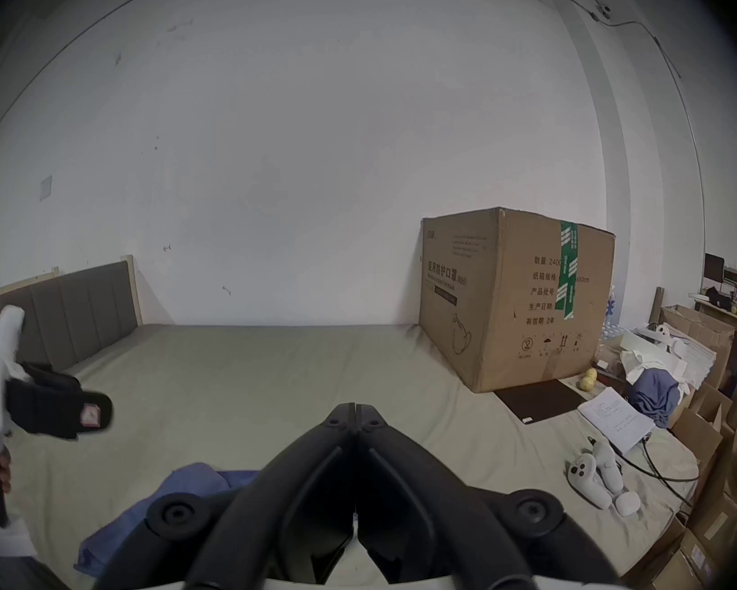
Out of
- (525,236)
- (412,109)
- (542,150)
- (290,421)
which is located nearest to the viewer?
(290,421)

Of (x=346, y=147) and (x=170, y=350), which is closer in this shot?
(x=170, y=350)

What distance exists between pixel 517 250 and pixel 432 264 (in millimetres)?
481

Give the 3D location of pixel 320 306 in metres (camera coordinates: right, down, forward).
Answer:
(-0.224, 0.051, 1.181)

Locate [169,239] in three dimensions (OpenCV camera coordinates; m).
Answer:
(-0.988, -0.285, 1.007)

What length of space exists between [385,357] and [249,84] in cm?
139.1

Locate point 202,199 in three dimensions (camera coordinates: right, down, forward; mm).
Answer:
(-778, -459, 995)

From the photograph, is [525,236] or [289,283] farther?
[289,283]

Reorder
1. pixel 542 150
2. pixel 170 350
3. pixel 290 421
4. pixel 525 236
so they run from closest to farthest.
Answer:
pixel 290 421, pixel 525 236, pixel 170 350, pixel 542 150

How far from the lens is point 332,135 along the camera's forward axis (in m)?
1.008

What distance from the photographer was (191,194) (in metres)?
0.979

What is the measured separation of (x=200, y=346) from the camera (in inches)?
33.71

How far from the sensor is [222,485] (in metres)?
0.314

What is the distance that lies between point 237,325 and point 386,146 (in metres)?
1.083

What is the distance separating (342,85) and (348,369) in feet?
4.046

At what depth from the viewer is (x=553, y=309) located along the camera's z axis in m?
0.621

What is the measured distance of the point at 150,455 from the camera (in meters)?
0.325

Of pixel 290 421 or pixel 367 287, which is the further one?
pixel 367 287

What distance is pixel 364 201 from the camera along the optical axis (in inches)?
43.25

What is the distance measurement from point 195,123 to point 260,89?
363mm

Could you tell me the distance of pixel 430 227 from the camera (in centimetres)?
105.7

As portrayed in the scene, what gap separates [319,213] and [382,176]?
328 millimetres

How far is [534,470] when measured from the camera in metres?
0.362
